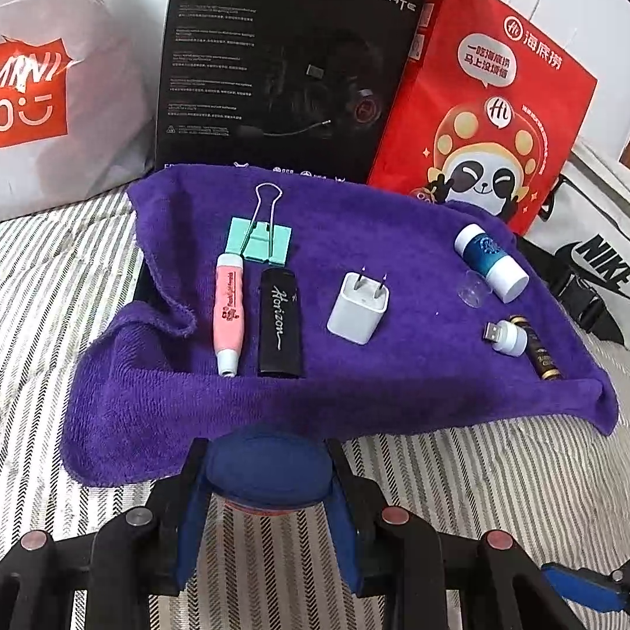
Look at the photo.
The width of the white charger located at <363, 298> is 27 millimeters.
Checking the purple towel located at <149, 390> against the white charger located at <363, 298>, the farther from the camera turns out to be the white charger.
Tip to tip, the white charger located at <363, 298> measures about 38 millimeters.
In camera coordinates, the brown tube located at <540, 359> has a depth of 220 millimeters.
